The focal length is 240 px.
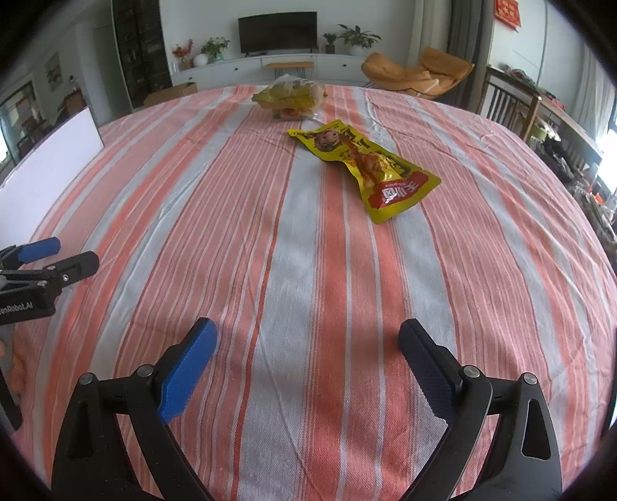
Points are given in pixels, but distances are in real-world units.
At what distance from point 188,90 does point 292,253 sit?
2.839 m

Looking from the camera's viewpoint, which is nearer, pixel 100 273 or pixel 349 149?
pixel 100 273

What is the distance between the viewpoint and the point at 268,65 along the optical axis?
1.843m

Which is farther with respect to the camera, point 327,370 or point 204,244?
point 204,244

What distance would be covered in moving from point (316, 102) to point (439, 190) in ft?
0.558

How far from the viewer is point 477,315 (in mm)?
116

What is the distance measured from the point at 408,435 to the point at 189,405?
0.351ft

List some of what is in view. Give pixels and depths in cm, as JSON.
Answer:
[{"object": "TV cabinet", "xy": [247, 69], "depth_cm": 196.2}, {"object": "striped tablecloth", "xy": [301, 270], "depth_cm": 13.9}, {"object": "orange lounge chair", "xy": [420, 73], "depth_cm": 111.8}]

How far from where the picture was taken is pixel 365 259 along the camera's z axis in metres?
0.142

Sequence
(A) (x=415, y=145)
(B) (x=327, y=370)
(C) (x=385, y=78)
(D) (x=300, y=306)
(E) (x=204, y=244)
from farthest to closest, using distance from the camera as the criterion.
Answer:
(C) (x=385, y=78) → (A) (x=415, y=145) → (E) (x=204, y=244) → (D) (x=300, y=306) → (B) (x=327, y=370)

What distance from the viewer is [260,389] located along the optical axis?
0.098 metres

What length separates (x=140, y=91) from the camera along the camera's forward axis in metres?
2.025

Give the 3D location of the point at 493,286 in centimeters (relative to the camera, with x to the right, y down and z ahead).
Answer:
(13.1, 2.1, 12.7)

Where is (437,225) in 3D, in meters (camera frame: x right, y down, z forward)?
(0.101, -0.023, 0.161)

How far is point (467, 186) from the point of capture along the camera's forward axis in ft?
0.640

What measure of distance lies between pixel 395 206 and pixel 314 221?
63mm

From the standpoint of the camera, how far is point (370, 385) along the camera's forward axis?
3.88 inches

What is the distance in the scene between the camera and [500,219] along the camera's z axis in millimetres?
167
